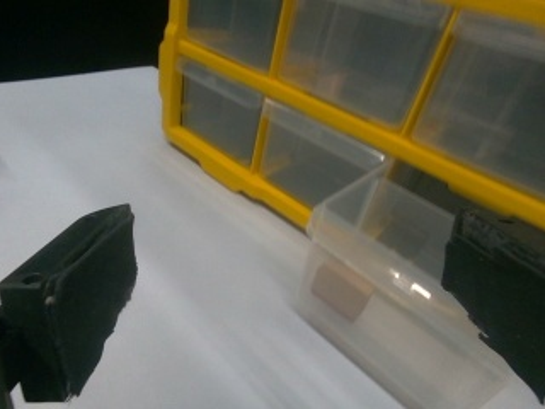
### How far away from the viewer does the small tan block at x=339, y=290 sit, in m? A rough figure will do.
0.22 m

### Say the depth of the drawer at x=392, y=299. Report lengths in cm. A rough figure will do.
19 cm

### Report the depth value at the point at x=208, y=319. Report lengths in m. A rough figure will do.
0.25 m

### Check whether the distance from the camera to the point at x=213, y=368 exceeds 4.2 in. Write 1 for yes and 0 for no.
1

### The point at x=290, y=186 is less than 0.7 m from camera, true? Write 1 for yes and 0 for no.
1

